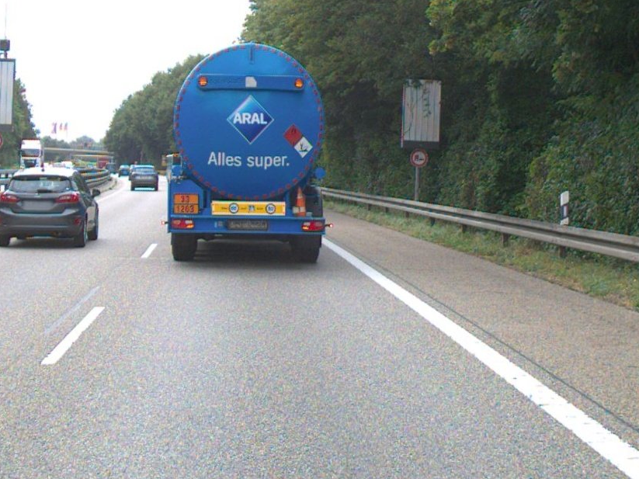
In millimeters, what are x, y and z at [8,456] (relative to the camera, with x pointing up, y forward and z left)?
(-1094, 6634, 1644)

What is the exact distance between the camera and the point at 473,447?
7172mm

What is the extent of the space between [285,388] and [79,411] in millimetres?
1618

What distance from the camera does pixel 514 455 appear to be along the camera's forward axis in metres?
6.96

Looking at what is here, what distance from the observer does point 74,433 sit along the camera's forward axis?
7259mm

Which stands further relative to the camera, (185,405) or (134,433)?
(185,405)

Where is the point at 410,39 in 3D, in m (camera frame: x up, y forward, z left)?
(5.73, 37.72, -2.75)

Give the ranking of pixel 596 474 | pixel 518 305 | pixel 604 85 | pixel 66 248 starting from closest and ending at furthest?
1. pixel 596 474
2. pixel 518 305
3. pixel 66 248
4. pixel 604 85

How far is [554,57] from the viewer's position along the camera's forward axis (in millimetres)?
24752

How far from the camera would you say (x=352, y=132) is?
6889cm

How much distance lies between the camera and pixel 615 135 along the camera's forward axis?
23110mm

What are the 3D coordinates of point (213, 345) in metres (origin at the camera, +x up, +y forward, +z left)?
(-0.89, 11.01, 0.93)

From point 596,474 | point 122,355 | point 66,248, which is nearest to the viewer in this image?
point 596,474

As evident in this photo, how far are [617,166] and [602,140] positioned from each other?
1934 mm

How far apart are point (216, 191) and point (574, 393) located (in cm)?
1070

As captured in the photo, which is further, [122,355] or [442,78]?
[442,78]

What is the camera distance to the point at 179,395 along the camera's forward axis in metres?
8.48

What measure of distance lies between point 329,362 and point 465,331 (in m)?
2.55

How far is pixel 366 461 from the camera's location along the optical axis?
22.1ft

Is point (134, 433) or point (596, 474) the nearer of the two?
point (596, 474)

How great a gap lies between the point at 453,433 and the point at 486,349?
362 centimetres

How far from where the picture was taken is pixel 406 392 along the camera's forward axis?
8827 millimetres

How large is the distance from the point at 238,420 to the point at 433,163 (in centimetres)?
3793
